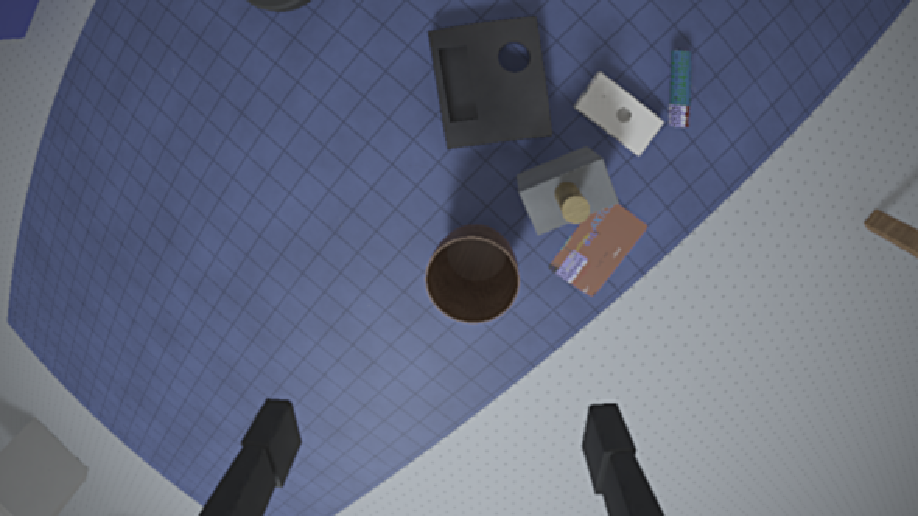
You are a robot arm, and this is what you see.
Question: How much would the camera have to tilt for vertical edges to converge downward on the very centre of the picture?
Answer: about 22 degrees

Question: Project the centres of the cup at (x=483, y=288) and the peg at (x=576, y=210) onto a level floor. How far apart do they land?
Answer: about 0.10 meters

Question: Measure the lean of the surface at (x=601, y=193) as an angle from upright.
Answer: about 90 degrees

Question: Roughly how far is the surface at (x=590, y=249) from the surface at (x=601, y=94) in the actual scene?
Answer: about 0.14 meters

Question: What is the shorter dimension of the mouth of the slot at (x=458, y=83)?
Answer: about 0.02 meters

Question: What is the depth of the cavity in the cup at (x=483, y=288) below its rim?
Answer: about 0.06 meters

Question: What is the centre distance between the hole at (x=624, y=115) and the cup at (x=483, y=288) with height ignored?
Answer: about 0.18 meters

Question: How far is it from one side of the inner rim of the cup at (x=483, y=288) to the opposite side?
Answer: about 0.07 meters

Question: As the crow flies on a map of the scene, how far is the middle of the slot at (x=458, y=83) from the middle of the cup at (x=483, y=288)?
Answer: about 0.15 meters

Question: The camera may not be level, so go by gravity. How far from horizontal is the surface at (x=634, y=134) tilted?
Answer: about 0 degrees

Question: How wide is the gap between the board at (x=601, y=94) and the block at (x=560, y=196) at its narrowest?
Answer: about 0.02 meters

